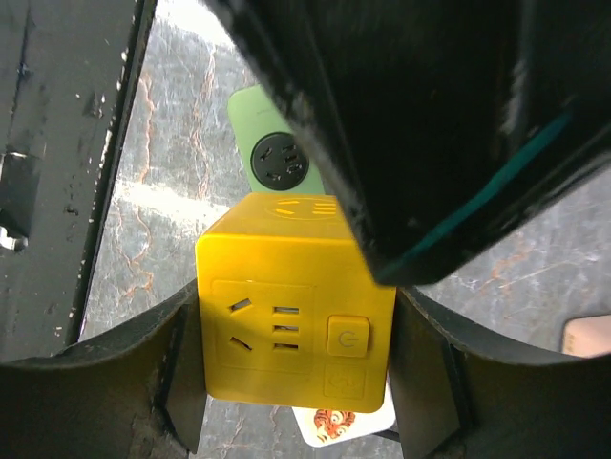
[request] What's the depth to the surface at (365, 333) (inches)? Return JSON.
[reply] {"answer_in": 4.2}
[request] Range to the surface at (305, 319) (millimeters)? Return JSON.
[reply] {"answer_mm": 108}
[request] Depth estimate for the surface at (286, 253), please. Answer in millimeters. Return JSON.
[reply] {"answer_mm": 103}
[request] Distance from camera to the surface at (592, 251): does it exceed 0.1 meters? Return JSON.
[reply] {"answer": true}
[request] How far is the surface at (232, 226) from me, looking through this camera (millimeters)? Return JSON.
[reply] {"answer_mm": 112}
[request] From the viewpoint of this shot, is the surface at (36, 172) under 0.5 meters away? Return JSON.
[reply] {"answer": true}
